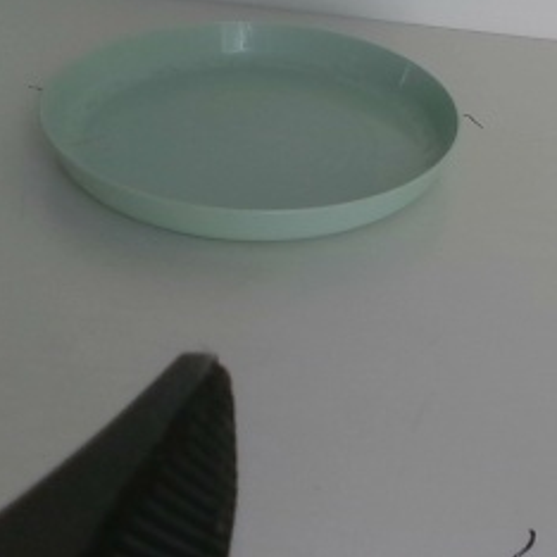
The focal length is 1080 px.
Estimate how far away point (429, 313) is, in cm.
39.4
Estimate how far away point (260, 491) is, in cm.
31.1
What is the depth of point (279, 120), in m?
0.509
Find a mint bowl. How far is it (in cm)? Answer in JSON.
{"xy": [251, 127], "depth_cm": 50.2}
